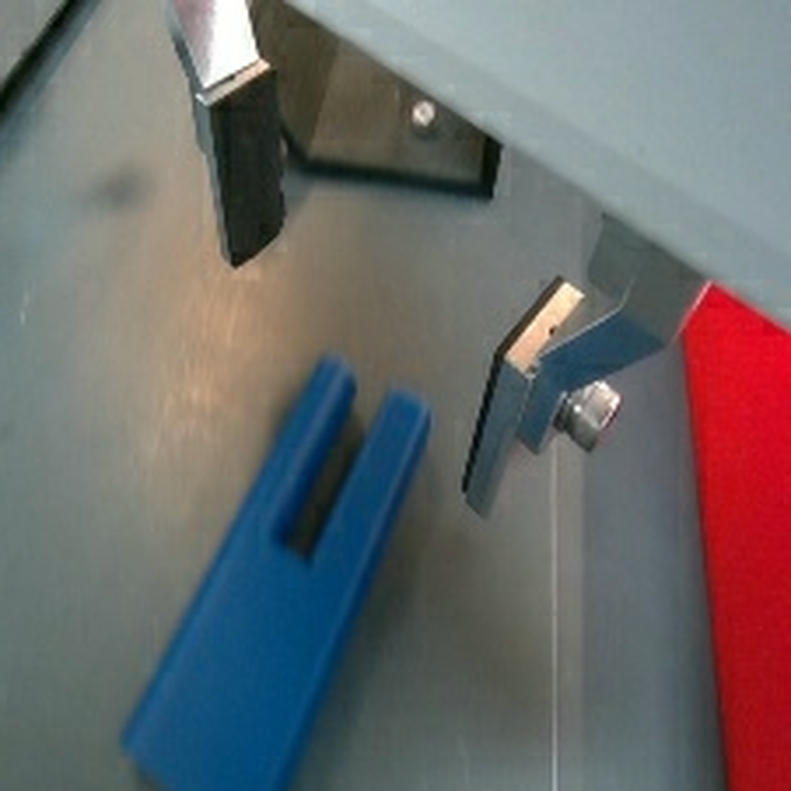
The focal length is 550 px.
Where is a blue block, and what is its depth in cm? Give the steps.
Pixel: (222, 722)
Edge pixels: (209, 573), (347, 632)
Apparent size = sqrt((347 - 209)**2 + (632 - 573)**2) = 150 px
Actual size ~ 3.7 cm
Depth = focal length * actual size / apparent size = 550 * 3.7 / 150 = 13.6 cm
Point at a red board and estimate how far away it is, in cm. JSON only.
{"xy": [740, 362], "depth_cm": 15.0}
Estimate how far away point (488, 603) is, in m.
0.151
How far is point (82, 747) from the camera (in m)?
0.139
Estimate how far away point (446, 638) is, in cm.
14.7
